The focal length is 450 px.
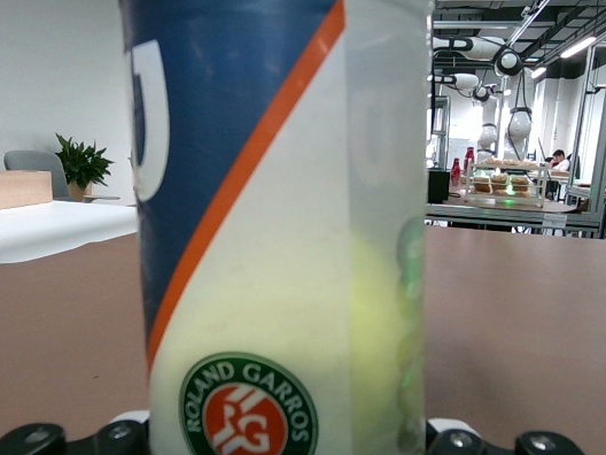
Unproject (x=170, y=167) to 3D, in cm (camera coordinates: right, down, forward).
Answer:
(-2.6, -1.2, 8.7)

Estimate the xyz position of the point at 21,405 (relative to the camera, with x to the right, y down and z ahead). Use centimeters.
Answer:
(-18.9, 11.9, 30.2)

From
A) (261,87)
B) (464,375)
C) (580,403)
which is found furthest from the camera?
(464,375)

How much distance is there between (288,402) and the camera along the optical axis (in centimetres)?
8.7

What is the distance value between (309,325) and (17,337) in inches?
16.48

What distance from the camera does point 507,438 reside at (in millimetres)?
274

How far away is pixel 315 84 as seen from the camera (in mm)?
81

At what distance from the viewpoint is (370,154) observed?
0.282 feet

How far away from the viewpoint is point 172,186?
0.288 ft

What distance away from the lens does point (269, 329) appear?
0.086 meters

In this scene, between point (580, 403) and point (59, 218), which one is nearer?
point (580, 403)

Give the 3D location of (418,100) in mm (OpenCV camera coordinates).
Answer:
(24, -26, 92)

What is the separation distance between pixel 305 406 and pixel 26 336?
413 mm

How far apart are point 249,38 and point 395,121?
0.031 m

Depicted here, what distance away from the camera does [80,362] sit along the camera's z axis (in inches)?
14.27

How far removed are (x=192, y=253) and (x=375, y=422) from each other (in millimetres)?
52

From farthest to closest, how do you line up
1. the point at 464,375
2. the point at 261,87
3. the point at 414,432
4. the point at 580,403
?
the point at 464,375, the point at 580,403, the point at 414,432, the point at 261,87

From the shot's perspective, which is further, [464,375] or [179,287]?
[464,375]

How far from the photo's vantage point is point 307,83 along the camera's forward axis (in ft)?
0.265

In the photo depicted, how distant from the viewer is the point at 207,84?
3.21 inches

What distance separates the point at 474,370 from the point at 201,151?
0.350 meters

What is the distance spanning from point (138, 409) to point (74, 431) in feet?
0.128
